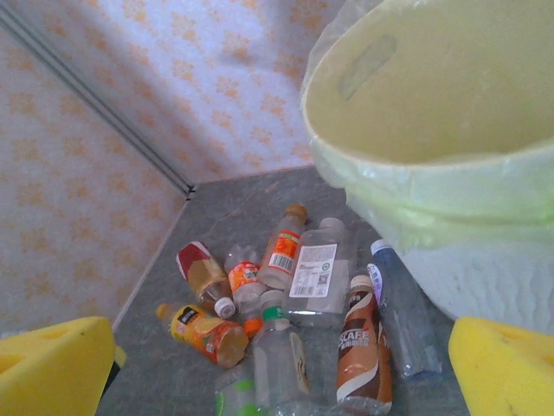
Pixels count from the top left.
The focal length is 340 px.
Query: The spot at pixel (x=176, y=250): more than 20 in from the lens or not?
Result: Yes
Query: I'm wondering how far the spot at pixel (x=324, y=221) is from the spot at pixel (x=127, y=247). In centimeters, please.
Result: 56.7 cm
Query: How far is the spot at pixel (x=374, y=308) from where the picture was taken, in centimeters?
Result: 42.0 cm
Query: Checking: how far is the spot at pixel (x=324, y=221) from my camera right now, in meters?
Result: 0.542 m
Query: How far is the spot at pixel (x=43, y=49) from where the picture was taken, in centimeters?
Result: 71.4 cm
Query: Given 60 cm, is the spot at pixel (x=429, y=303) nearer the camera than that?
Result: Yes
